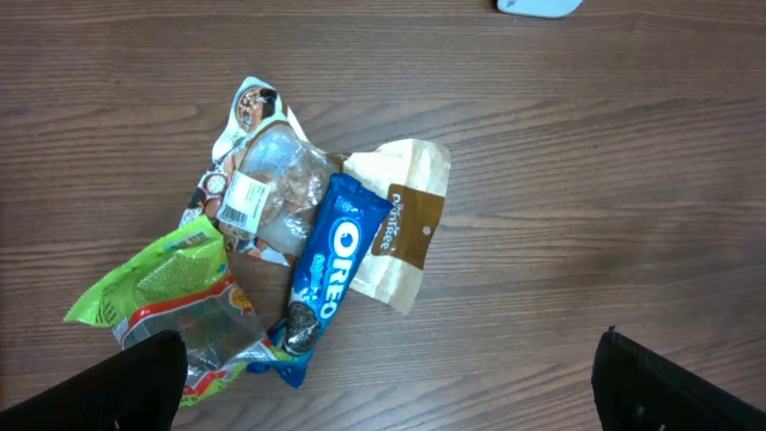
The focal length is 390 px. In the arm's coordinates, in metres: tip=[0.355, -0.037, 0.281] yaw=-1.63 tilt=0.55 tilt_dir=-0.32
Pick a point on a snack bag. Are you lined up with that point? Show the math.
Snack bag: pixel (171, 291)
Spot straight below the gripper: (338, 276)
Error right in the image ≈ -0.132 m
Error up in the image ≈ -0.013 m
Image right, in the arm's axes = (cos(yaw), sin(yaw)) = (cos(-1.63), sin(-1.63)) = (-0.059, -0.998)
Image up, in the arm's axes = (-sin(yaw), cos(yaw)) = (0.998, -0.059)
Move = error right × image right + error up × image up = -0.132 × (-0.059, -0.998) + (-0.013) × (0.998, -0.059) = (-0.005, 0.133) m
Target = tip + move = (0.355, -0.037) + (-0.005, 0.133) = (0.350, 0.096) m
Distance to move = √((-0.005)² + 0.133²) = 0.133 m
Lined up (within 0.02 m)? 0.133 ≥ 0.02, so no
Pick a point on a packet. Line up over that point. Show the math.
Packet: pixel (261, 186)
Spot straight below the gripper: (338, 276)
Error right in the image ≈ -0.067 m
Error up in the image ≈ 0.075 m
Image right, in the arm's axes = (cos(yaw), sin(yaw)) = (cos(-1.63), sin(-1.63)) = (-0.059, -0.998)
Image up, in the arm's axes = (-sin(yaw), cos(yaw)) = (0.998, -0.059)
Move = error right × image right + error up × image up = -0.067 × (-0.059, -0.998) + 0.075 × (0.998, -0.059) = (0.079, 0.062) m
Target = tip + move = (0.355, -0.037) + (0.079, 0.062) = (0.434, 0.025) m
Distance to move = √(0.079² + 0.062²) = 0.100 m
Already lined up (within 0.02 m)? 0.100 ≥ 0.02, so no
